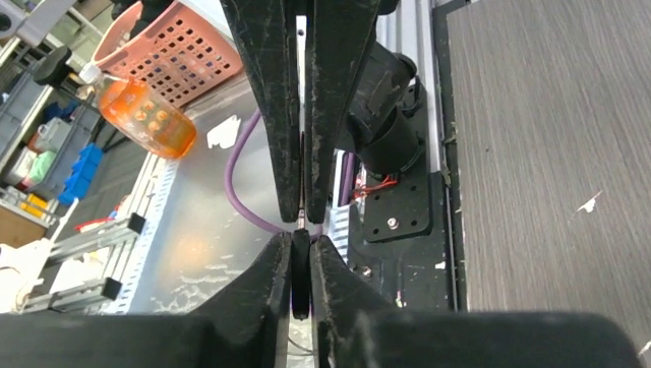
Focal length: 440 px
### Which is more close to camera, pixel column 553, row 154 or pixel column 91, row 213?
pixel column 553, row 154

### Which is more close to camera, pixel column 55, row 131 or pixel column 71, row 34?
pixel column 55, row 131

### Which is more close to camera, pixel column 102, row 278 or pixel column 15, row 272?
pixel column 102, row 278

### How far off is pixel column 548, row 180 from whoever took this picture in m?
0.377 m

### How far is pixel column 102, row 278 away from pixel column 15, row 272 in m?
0.246 m

